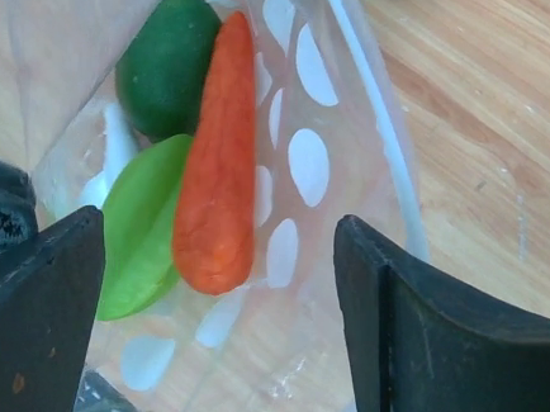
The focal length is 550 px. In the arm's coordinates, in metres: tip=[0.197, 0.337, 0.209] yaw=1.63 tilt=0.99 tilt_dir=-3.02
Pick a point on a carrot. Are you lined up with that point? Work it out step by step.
Carrot: at (212, 244)
Where the gripper would land if lowered vertically: (248, 219)
Gap right in the image: about -0.015 m
Gap up in the image: about -0.010 m
Image right, in the arm's axes = (cos(yaw), sin(yaw)) = (cos(1.63), sin(1.63)) = (-0.059, 0.998)
Image up, in the arm's axes = (-sin(yaw), cos(yaw)) = (-0.998, -0.059)
Move = gap right * image right + gap up * image up = -0.015 * (-0.059, 0.998) + (-0.010) * (-0.998, -0.059) = (0.011, -0.014) m
Target = tip + move = (0.197, 0.337) + (0.011, -0.014) = (0.208, 0.323) m
Distance to move = sqrt(0.011^2 + (-0.014)^2) = 0.018 m
Lined up (within 0.02 m)? 0.018 < 0.02, so yes
